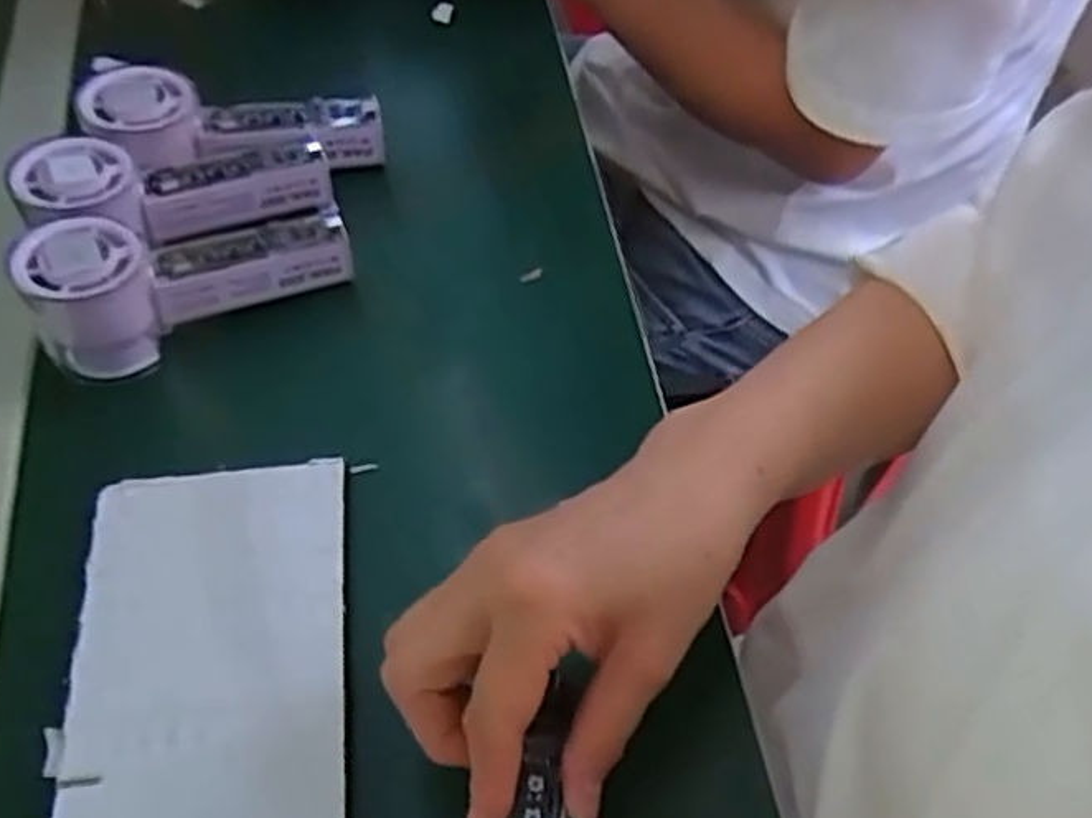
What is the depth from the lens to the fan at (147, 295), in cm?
51.4
